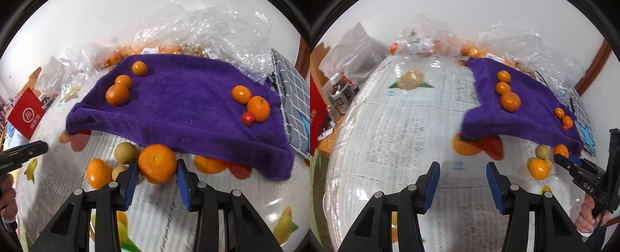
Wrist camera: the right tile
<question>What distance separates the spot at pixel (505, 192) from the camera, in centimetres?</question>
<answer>7.0 centimetres.</answer>
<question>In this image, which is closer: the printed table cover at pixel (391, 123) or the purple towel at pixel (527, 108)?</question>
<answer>The printed table cover.</answer>
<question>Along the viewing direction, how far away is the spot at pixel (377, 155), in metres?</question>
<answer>0.123 metres.</answer>
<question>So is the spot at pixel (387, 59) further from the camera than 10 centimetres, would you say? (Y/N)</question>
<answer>Y.</answer>
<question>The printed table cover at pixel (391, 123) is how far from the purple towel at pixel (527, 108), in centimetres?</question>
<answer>27.8 centimetres.</answer>
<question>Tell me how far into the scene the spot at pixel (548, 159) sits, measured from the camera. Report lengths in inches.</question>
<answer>6.8 inches.</answer>
